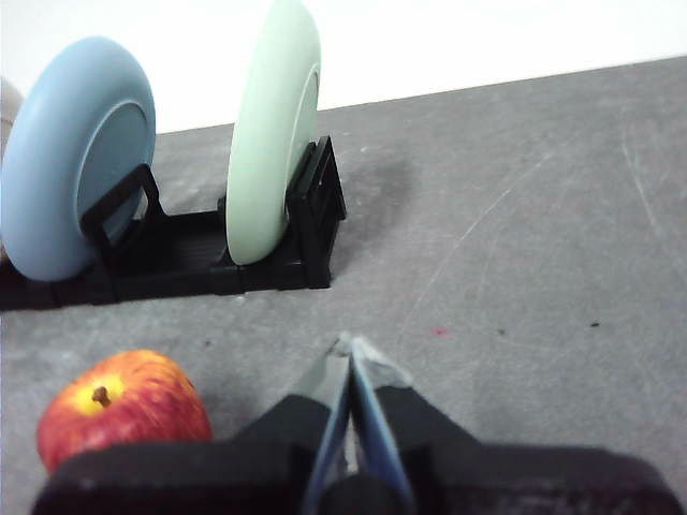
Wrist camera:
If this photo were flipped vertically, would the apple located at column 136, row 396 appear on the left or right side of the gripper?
left
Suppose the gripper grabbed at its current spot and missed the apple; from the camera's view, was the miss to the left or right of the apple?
right
